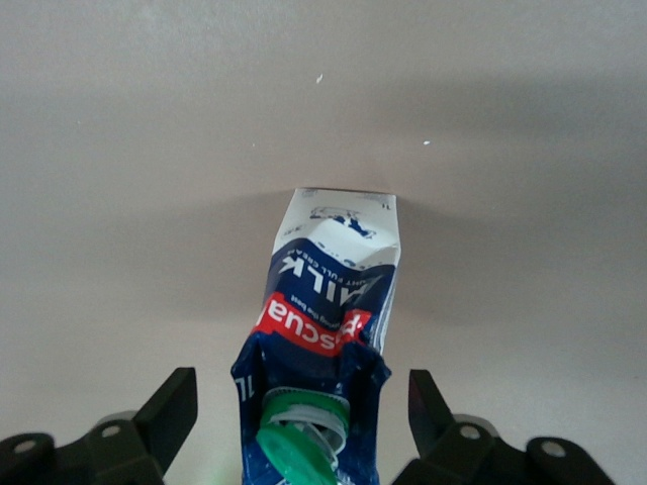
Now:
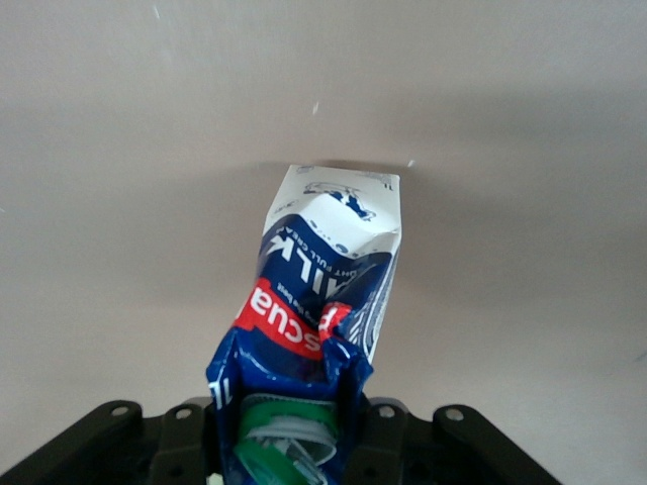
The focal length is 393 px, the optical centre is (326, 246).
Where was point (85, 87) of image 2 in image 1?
[56, 52]
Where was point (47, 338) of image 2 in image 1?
[25, 334]
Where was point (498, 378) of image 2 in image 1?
[515, 380]
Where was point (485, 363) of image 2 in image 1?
[501, 364]
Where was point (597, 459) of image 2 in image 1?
[618, 466]
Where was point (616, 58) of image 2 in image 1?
out of view
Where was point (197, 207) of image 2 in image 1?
[186, 191]
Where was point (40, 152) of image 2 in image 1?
[9, 127]
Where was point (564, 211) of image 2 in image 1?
[597, 198]
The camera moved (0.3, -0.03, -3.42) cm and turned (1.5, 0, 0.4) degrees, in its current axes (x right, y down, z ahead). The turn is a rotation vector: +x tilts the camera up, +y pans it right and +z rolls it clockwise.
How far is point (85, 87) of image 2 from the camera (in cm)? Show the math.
Match in image 1: (56, 52)
Lens distortion: small
With the camera's turn undone = (56, 52) rotated by (-1.5, 0, -0.4) degrees = (58, 66)
Parallax in x = 58 − 85 = -27 px
Pixels from centre = 58 − 326 = -268 px
Depth = (focal length × move right − pixels from centre × move ahead) / parallax = (393 × 0.3 − (-268) × (-3.42)) / (-27) = (117.9 − 916.56) / (-27) = -798.66 / (-27) = 29.6 cm
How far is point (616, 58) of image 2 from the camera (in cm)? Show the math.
Match in image 1: out of view, so can't triangulate
Depth by eye ≈ 27.1 cm
